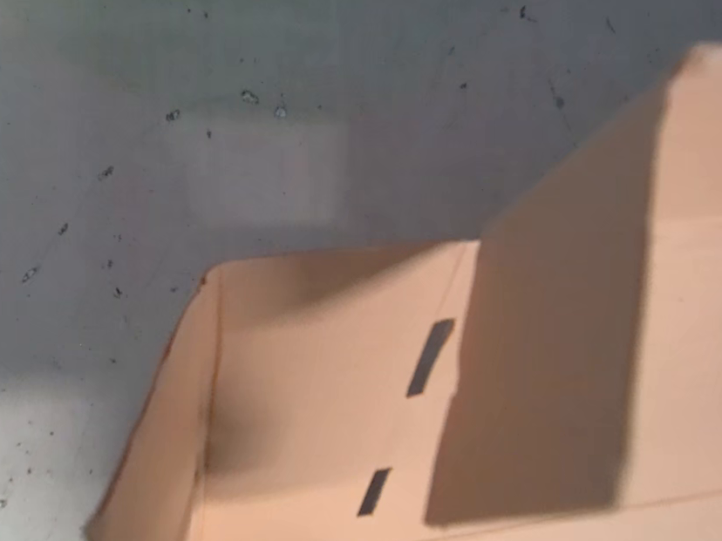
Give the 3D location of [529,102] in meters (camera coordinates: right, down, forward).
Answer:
(0.046, -0.046, 0.190)

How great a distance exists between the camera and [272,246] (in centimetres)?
16.0

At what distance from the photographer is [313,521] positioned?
15.6 cm

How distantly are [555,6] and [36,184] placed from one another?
0.157 metres

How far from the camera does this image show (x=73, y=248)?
0.451 ft

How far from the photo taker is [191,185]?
14.9 centimetres

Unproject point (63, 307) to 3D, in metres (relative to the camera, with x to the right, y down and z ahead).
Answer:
(-0.076, 0.009, 0.137)

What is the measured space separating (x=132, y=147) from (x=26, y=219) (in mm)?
32

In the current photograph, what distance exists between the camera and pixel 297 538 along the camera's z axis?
0.519 feet

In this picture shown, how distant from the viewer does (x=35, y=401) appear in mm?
136

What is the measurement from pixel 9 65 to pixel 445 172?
12.2 cm

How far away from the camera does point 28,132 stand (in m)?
0.131

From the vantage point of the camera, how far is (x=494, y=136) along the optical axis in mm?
186

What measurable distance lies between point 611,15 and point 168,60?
0.441 feet

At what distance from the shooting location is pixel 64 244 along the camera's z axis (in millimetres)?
136

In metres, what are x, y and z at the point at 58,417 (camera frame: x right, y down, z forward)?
(-0.078, 0.036, 0.138)

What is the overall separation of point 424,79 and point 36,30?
4.19 inches
